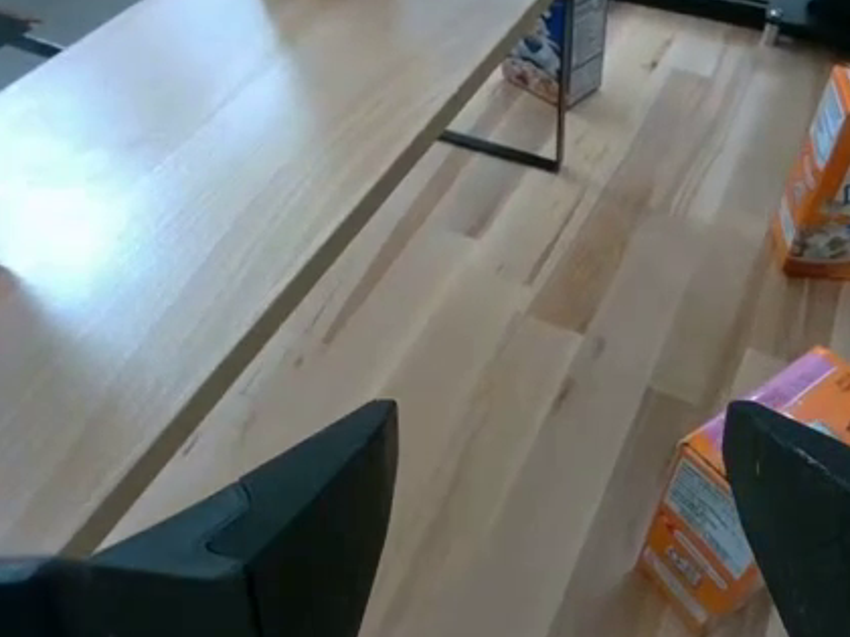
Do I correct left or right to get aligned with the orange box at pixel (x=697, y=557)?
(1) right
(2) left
1
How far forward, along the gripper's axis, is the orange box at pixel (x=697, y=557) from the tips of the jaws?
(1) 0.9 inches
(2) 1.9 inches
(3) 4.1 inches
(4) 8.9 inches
3
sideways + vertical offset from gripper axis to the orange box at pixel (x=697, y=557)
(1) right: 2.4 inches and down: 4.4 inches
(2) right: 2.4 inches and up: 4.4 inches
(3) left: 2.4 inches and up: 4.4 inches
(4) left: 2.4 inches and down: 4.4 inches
1
